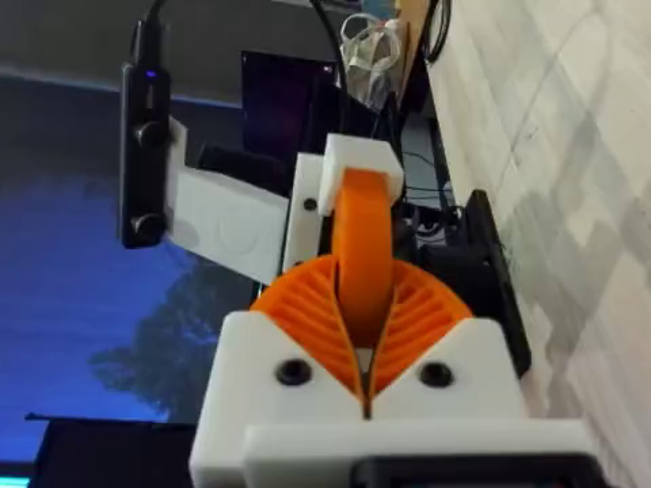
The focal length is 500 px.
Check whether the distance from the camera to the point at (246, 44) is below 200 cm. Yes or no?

no

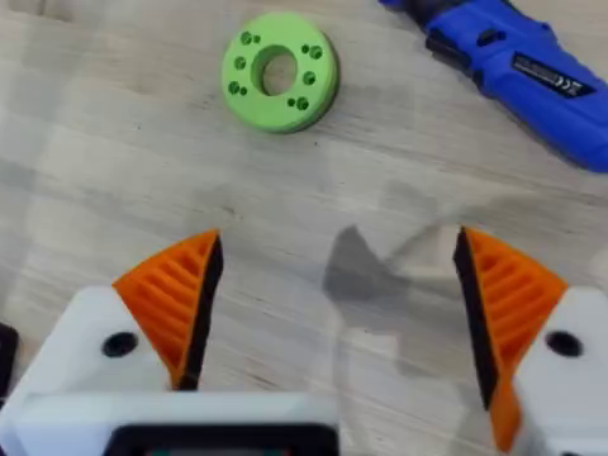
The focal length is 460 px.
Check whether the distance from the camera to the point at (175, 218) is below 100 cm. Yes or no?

yes

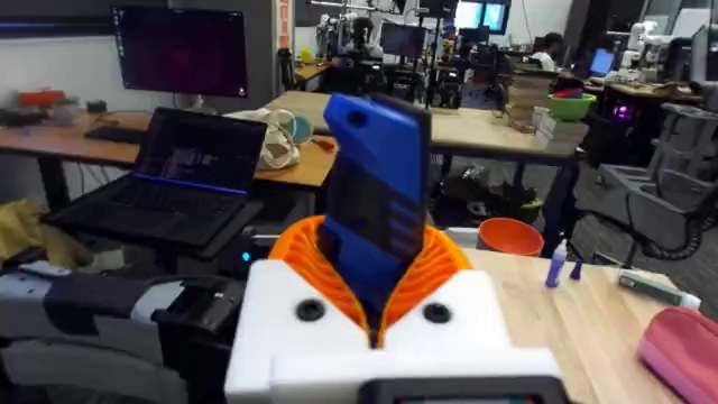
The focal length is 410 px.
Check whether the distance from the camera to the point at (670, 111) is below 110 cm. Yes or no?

no

